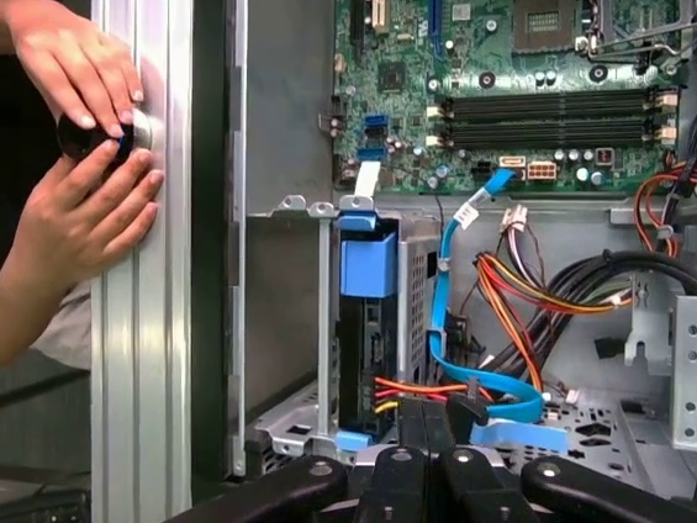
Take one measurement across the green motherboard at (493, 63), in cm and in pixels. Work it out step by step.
True size ≈ 22.8 cm
Edge pixels: (334, 63), (658, 63)
Apparent size = 658 - 334 = 324 px
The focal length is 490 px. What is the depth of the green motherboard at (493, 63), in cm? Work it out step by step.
Depth = focal length · true size / apparent size = 490 · 22.8 / 324 = 34.5 cm
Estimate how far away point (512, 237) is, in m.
0.34
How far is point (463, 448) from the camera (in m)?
0.12
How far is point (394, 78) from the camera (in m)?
0.37
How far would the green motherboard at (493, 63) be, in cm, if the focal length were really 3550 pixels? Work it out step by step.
Depth = focal length · true size / apparent size = 3550 · 22.8 / 324 = 249.8 cm
